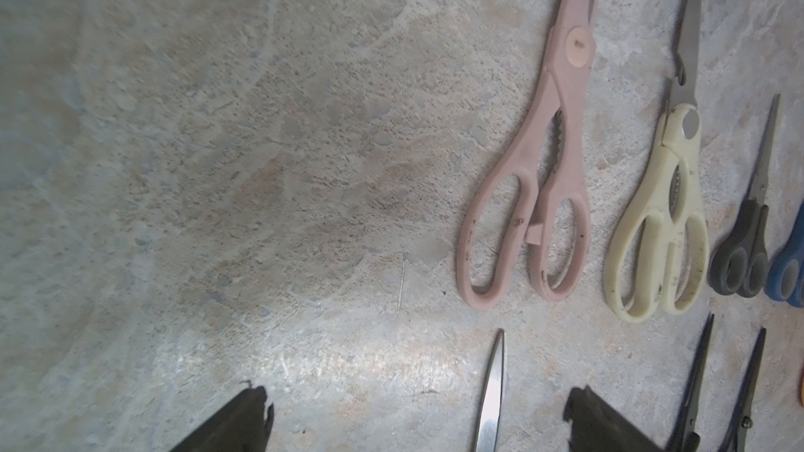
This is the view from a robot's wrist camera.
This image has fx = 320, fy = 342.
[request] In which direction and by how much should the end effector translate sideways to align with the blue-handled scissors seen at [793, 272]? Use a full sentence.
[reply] The side offset from the fingertips to the blue-handled scissors seen at [793, 272] works out to 298 millimetres right.
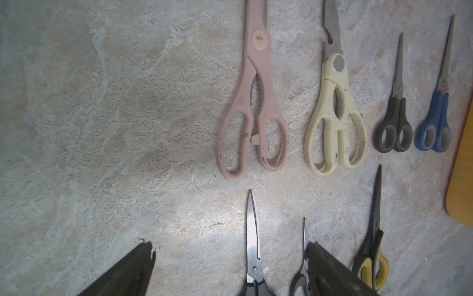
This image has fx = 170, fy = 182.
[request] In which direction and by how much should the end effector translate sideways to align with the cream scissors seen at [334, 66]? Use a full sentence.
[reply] The side offset from the fingertips to the cream scissors seen at [334, 66] works out to 106 millimetres right.
